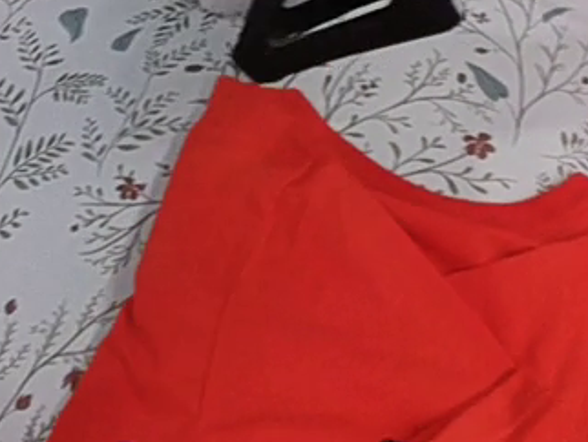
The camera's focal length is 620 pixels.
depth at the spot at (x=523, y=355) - 252 millimetres.
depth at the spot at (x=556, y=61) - 363 millimetres.
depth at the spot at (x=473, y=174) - 311 millimetres.
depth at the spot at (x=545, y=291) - 266 millimetres.
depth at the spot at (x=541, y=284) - 267 millimetres.
